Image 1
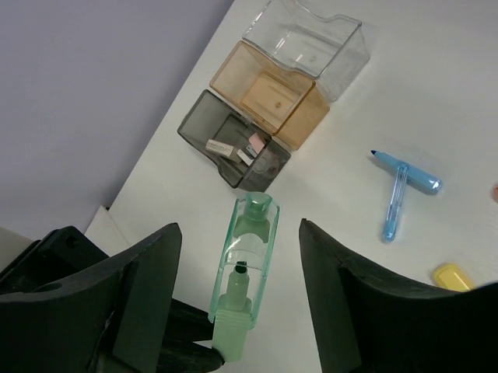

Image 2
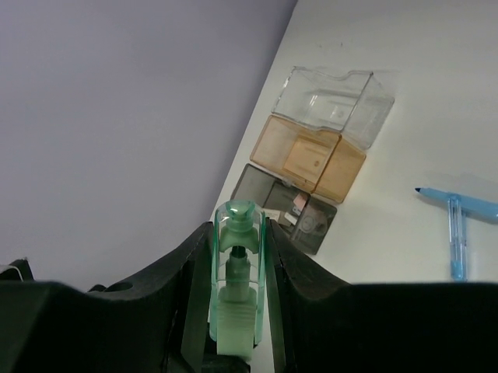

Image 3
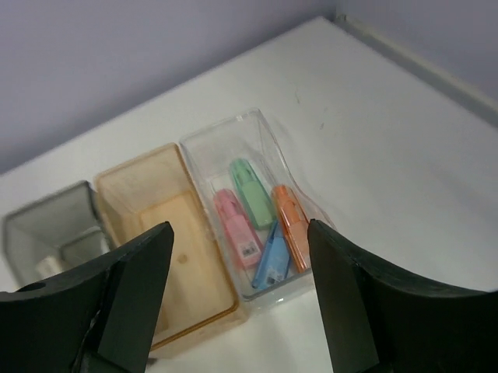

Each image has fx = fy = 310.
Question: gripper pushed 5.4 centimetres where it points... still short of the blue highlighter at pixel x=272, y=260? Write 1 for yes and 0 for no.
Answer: 0

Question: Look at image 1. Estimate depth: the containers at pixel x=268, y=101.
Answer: 46.8 centimetres

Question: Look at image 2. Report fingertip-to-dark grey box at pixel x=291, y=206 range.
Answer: 34.1 centimetres

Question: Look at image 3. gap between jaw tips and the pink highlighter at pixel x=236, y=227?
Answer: 13.1 centimetres

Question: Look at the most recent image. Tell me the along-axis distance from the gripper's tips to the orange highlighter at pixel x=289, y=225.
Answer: 5.8 centimetres

